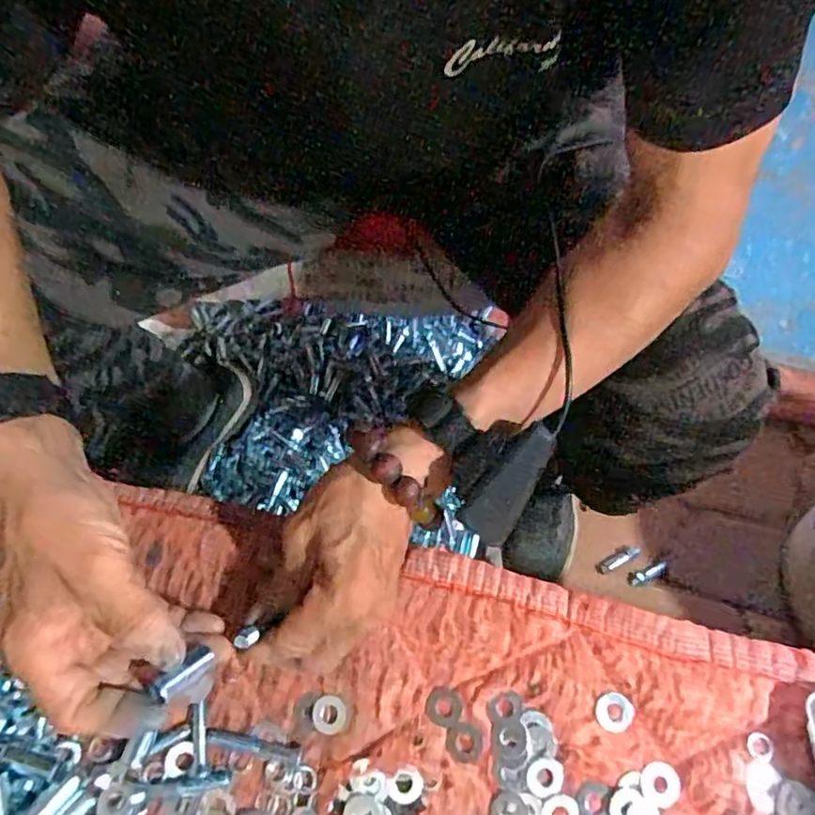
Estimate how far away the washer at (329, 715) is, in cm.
39.1
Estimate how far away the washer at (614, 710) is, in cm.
38.6
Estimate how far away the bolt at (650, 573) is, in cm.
87.2
